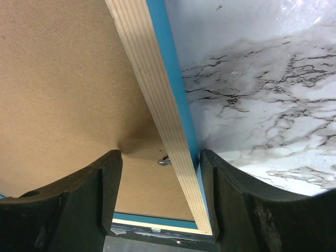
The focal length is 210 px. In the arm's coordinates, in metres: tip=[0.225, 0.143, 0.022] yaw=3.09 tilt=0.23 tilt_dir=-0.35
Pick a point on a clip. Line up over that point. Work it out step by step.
Clip: at (164, 162)
Where the gripper would land: (162, 149)
Gap right in the picture ≈ 0.001 m
Gap up in the picture ≈ -0.016 m
Picture right, in the arm's axes = (cos(yaw), sin(yaw)) = (cos(3.09), sin(3.09)) = (-0.999, 0.052)
Picture up, in the arm's axes = (-sin(yaw), cos(yaw)) = (-0.052, -0.999)
Move = gap right · picture right + gap up · picture up = 0.001 · (-0.999, 0.052) + (-0.016) · (-0.052, -0.999) = (0.000, 0.016) m
Goal = tip + move = (0.225, 0.143) + (0.000, 0.016) = (0.225, 0.159) m
Distance to move = √(0.000² + 0.016²) = 0.016 m
Lined up before the move (within 0.02 m)? 0.016 < 0.02, so yes
